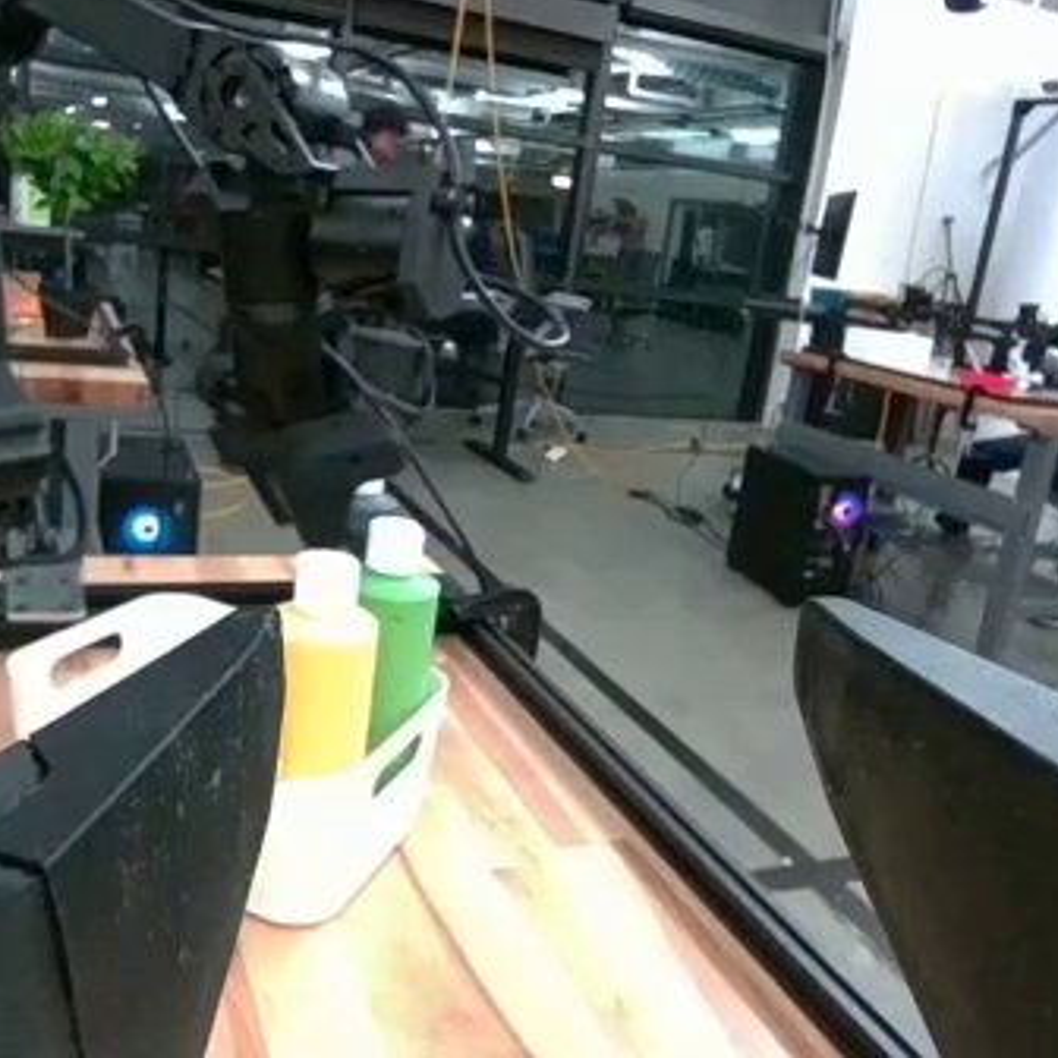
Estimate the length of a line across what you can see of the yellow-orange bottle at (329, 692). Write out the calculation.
Real size ≈ 9.6 cm
Edges: (329, 552), (329, 773)
Size in pixels = 773 - 552 = 221 px
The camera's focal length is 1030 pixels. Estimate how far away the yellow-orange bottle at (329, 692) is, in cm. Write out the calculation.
Distance = focal length · real size / size in pixels = 1030 · 9.6 / 221 = 44.7 cm
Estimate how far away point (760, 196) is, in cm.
563.4
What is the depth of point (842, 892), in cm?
209.1
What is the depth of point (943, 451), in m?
3.502
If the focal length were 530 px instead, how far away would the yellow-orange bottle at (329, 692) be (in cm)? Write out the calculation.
Distance = focal length · real size / size in pixels = 530 · 9.6 / 221 = 23.0 cm
